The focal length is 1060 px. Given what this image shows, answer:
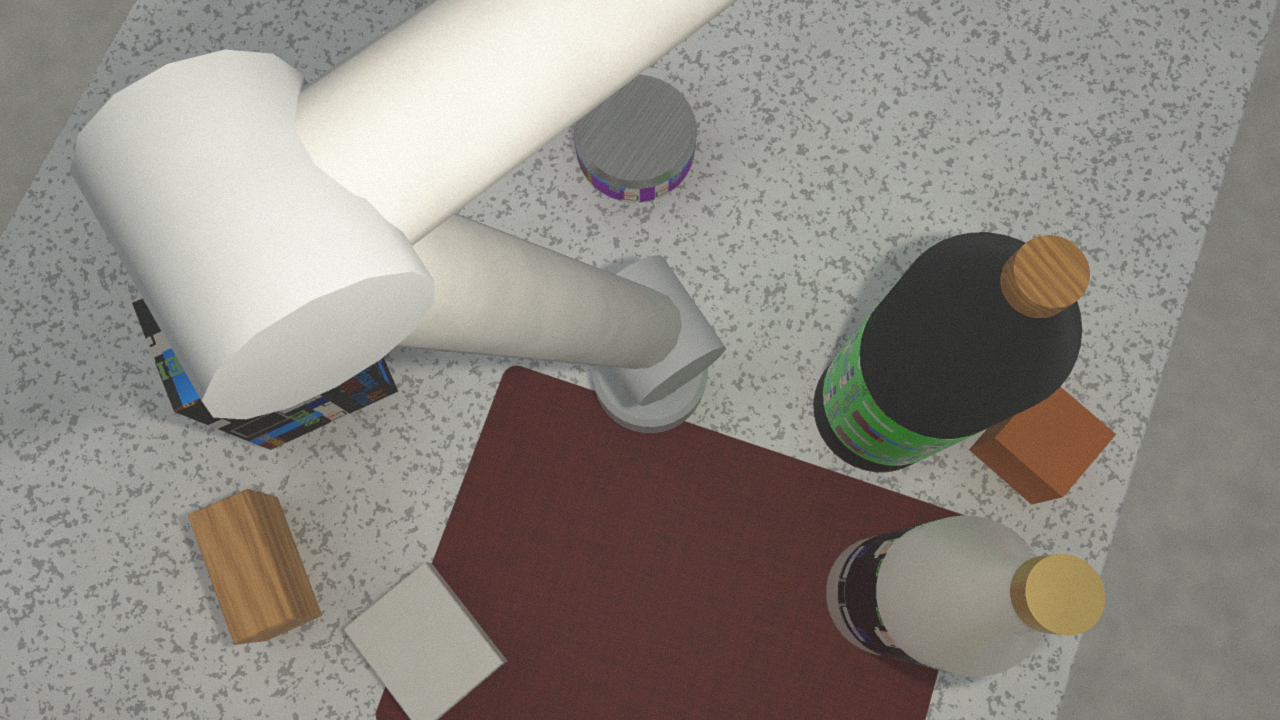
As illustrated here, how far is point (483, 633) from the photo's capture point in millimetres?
676

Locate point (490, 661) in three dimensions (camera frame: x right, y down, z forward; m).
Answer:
(-0.093, 0.188, 0.662)

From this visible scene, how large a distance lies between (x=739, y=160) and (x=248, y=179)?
56.9 centimetres

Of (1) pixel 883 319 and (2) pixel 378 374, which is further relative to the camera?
(2) pixel 378 374

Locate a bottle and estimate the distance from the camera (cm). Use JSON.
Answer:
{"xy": [959, 595], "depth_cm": 46.8}

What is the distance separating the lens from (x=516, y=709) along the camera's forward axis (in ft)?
2.220

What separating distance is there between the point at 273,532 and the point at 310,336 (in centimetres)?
47.5

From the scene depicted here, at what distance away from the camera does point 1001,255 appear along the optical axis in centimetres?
45.1

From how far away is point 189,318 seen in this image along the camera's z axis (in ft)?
0.722

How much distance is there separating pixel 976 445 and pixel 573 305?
0.399 metres

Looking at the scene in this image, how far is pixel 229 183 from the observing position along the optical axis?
22.1cm

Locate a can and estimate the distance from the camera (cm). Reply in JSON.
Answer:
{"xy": [637, 141], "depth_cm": 72.5}

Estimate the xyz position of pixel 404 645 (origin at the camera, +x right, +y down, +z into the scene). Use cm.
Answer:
(-14.8, 17.9, 66.4)

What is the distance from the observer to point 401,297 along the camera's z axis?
9.54 inches

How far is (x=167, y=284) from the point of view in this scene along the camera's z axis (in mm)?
222

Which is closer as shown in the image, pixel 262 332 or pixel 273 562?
pixel 262 332

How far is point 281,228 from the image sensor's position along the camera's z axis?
0.720 ft

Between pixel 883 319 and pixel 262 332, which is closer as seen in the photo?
pixel 262 332

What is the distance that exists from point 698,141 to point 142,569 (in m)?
0.477
